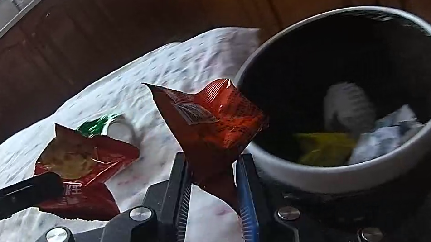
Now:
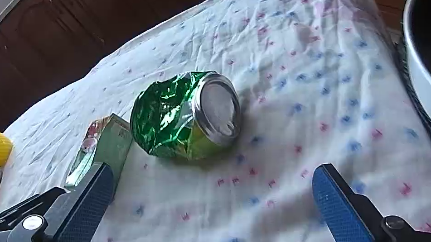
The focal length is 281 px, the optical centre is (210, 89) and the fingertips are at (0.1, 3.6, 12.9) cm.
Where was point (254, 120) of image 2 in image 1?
[144, 146]
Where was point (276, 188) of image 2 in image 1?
[145, 186]
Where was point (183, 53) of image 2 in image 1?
[115, 99]
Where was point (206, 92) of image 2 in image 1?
[111, 129]
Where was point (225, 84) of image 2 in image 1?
[126, 123]
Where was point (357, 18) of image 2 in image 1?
[226, 72]
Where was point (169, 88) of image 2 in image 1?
[95, 125]
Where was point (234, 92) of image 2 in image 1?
[133, 128]
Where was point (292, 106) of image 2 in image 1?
[165, 136]
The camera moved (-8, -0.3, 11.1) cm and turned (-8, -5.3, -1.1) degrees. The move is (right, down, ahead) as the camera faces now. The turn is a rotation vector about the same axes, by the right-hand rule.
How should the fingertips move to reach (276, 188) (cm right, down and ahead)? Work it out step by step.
Same point in image 1: (145, 186)
Lens distortion: too large to triangulate
Depth ~ 15.8 cm
Right of the camera ~ 3.9 cm
Down from the camera ~ 6.0 cm
Offset = (right, down, depth) - fingertips = (3.9, 6.0, 15.8) - (0.1, 3.6, 12.9) = (3.8, 2.4, 2.9) cm
Is that point where the fingertips would close? no
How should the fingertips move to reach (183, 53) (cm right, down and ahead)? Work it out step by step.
Same point in image 1: (115, 99)
Lens distortion: too large to triangulate
Depth ~ 32.7 cm
Right of the camera = (x - centre x) * depth / focal length = (183 - 210) * 32.7 / 281 = -3.1 cm
Down from the camera = (y - centre y) * depth / focal length = (53 - 89) * 32.7 / 281 = -4.2 cm
Offset = (right, down, depth) - fingertips = (-3.1, -4.2, 32.7) - (0.1, 3.6, 12.9) = (-3.2, -7.8, 19.8) cm
Is that point where the fingertips would close? no
